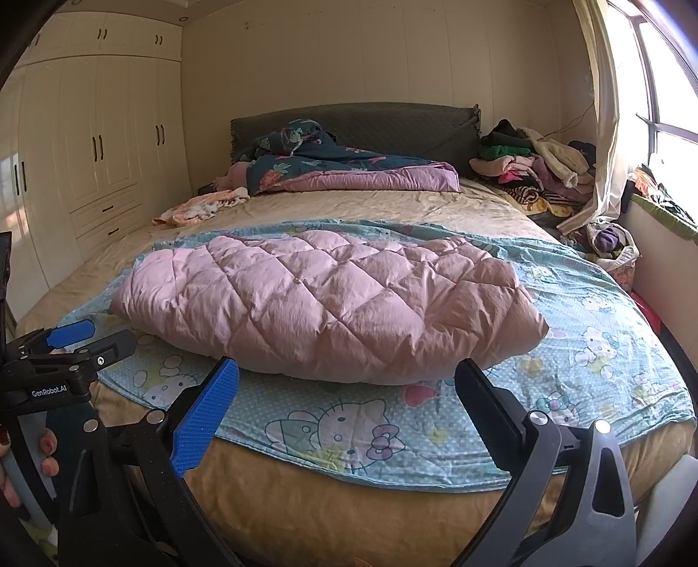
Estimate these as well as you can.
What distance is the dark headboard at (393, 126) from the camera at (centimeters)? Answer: Roughly 181.4 cm from the viewpoint.
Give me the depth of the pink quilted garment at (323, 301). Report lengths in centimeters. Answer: Its depth is about 28.2 cm.
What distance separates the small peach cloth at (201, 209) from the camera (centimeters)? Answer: About 112.1 cm from the camera.
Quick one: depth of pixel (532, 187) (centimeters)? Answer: 131.6 cm, roughly.
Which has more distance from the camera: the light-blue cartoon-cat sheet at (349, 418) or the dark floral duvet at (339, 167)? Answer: The dark floral duvet, it's more distant.
